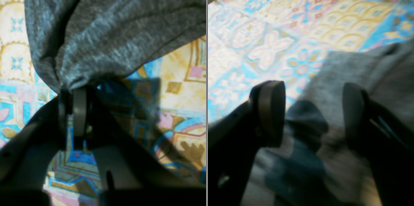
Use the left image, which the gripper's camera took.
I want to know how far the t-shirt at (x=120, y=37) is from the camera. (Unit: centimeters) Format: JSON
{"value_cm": 9.8}
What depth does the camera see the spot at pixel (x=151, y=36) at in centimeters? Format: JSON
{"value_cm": 9.8}
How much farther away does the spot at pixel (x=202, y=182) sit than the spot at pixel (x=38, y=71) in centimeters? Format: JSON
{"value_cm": 2.5}
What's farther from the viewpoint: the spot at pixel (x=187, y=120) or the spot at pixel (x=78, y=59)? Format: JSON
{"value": "spot at pixel (x=187, y=120)"}
